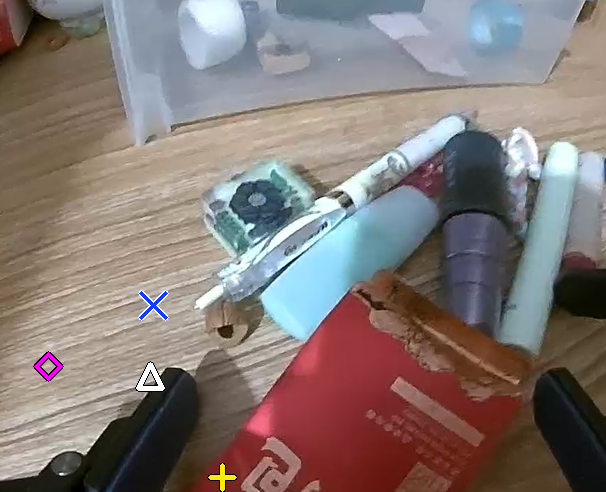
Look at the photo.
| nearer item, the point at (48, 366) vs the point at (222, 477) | the point at (222, 477) |
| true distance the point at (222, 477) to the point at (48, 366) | 0.072 metres |
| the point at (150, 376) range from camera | 0.126 metres |
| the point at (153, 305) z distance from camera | 0.141 metres |
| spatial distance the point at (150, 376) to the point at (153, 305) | 0.025 metres |
